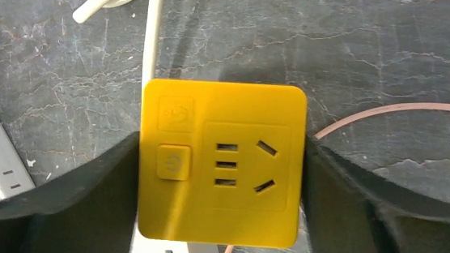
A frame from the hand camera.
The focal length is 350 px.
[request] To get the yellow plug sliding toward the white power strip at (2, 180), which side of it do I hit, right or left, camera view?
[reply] Right
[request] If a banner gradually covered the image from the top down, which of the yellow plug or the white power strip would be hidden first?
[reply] The yellow plug
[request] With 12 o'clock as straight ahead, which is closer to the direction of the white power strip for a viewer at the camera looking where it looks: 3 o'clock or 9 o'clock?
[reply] 9 o'clock
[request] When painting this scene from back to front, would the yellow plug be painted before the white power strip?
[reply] No
